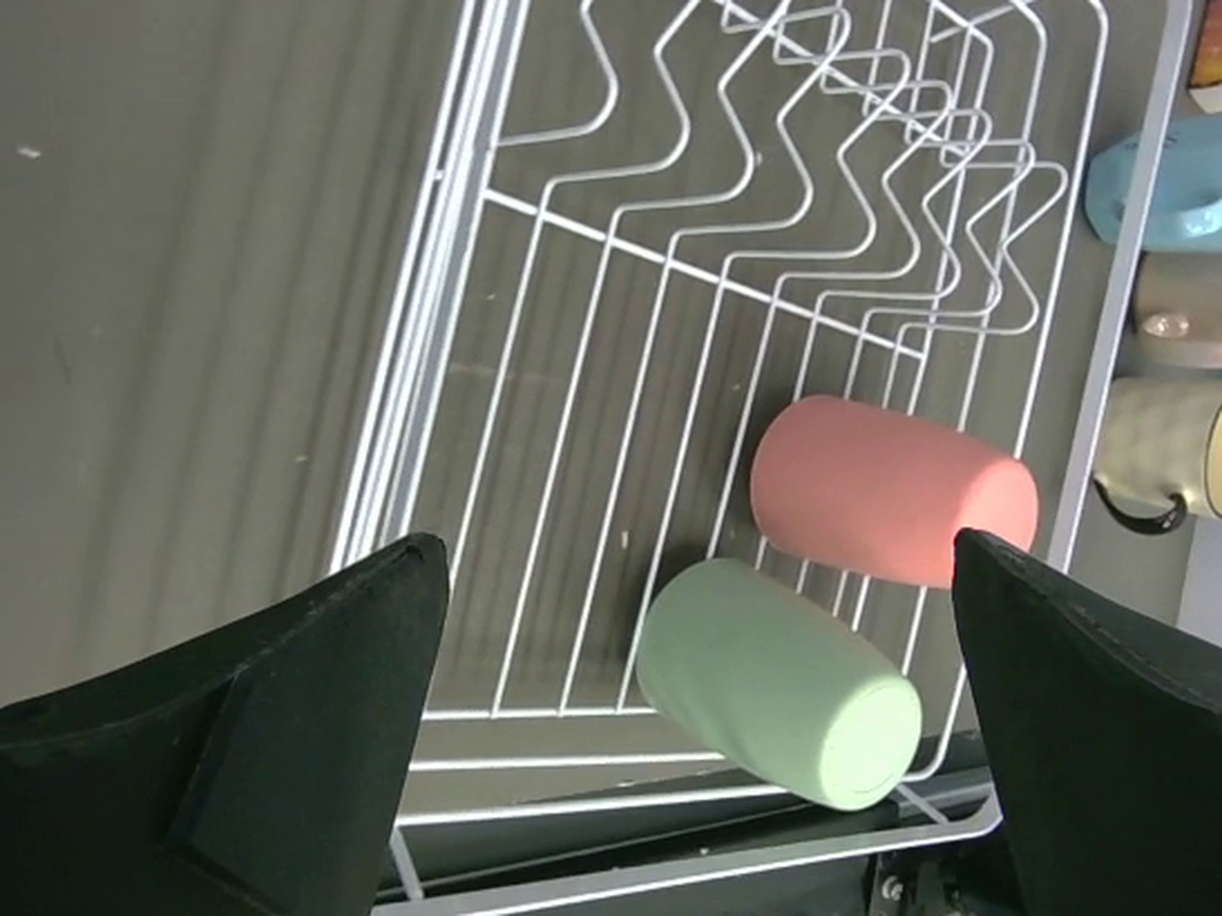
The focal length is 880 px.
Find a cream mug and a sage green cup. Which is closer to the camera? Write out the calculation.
Cream mug: at (1182, 447), depth ~ 53.7 cm
Sage green cup: at (771, 682), depth ~ 32.1 cm
Comparison: 32.1 < 53.7
Closer: sage green cup
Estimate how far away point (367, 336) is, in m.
0.310
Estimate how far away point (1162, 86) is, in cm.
39.6
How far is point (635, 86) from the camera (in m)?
0.356
